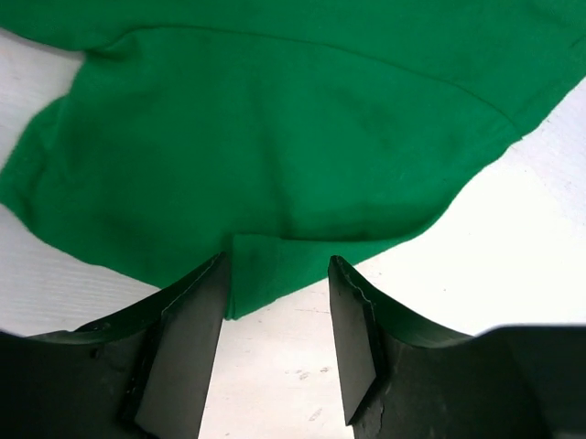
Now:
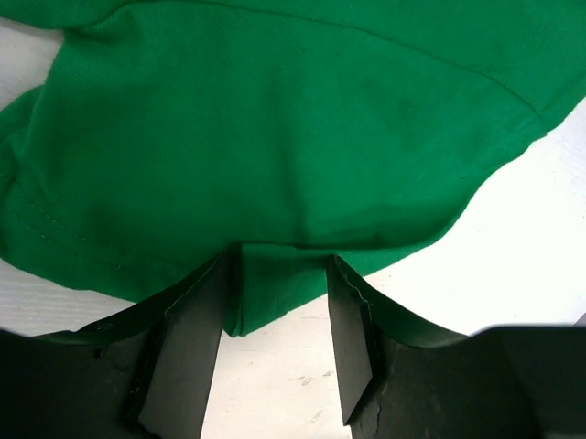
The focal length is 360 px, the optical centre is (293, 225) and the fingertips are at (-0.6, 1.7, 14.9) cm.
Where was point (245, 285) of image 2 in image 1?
[236, 271]
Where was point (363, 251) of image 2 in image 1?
[347, 242]
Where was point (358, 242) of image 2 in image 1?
[343, 236]
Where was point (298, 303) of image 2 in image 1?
[287, 290]
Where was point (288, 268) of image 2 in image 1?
[276, 256]
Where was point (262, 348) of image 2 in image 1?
[258, 337]
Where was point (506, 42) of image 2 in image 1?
[470, 54]
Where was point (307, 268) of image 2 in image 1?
[294, 257]
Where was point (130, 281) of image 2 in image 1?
[136, 259]
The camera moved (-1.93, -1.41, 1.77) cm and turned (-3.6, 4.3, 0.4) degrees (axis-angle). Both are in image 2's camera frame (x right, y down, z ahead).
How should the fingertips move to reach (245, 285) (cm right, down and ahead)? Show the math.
Same point in image 1: (236, 271)
Lens distortion: small
Corrected for the turn = (236, 271) rotated by (3.6, -4.3, -0.4) degrees = (209, 249)
Shift in x = 209 − 245 = -36 px
Pixels from centre = 209 − 293 = -84 px
Depth = (focal length × move right − pixels from centre × move ahead) ÷ shift = (360 × (-1.93) − (-84) × 1.77) ÷ (-36) = (-694.8 − (-148.68)) ÷ (-36) = -546.12 ÷ (-36) = 15.2 cm
Right of the camera = (x − centre x) × depth ÷ focal length = (245 − 293) × 15.2 ÷ 360 = -2.0 cm
Down from the camera = (y − centre y) × depth ÷ focal length = (285 − 225) × 15.2 ÷ 360 = 2.5 cm
From the fingertips = (right, down, depth) − fingertips = (-2.0, 2.5, 15.2) − (-0.6, 1.7, 14.9) = (-1.4, 0.8, 0.3) cm
Between the fingers? yes
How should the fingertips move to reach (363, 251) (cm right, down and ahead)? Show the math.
Same point in image 1: (347, 242)
Lens distortion: small
Corrected for the turn = (347, 242) rotated by (3.6, -4.3, -0.4) degrees = (320, 219)
Shift in x = 320 − 363 = -43 px
Pixels from centre = 320 − 293 = 27 px
Depth = (focal length × move right − pixels from centre × move ahead) ÷ shift = (360 × (-1.93) − 27 × 1.77) ÷ (-43) = (-694.8 − 47.79) ÷ (-43) = -742.59 ÷ (-43) = 17.3 cm
Right of the camera = (x − centre x) × depth ÷ focal length = (363 − 293) × 17.3 ÷ 360 = 3.4 cm
Down from the camera = (y − centre y) × depth ÷ focal length = (251 − 225) × 17.3 ÷ 360 = 1.2 cm
From the fingertips = (right, down, depth) − fingertips = (3.4, 1.2, 17.3) − (-0.6, 1.7, 14.9) = (4.0, -0.5, 2.4) cm
Between the fingers? no
